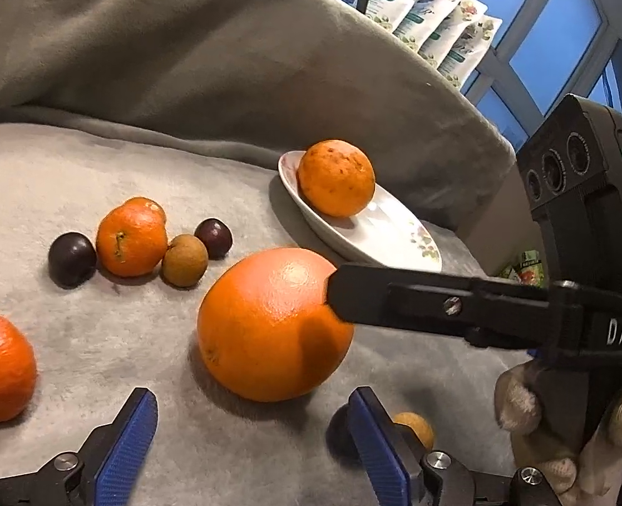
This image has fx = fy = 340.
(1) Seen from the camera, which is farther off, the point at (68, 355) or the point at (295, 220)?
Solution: the point at (295, 220)
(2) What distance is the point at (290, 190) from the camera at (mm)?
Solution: 255 mm
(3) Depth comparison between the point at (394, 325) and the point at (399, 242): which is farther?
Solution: the point at (399, 242)
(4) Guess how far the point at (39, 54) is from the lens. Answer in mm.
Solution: 165 mm
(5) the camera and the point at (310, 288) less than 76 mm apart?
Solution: no
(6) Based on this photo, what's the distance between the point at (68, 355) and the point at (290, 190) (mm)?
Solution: 189 mm
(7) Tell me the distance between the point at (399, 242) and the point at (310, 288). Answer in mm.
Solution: 236 mm
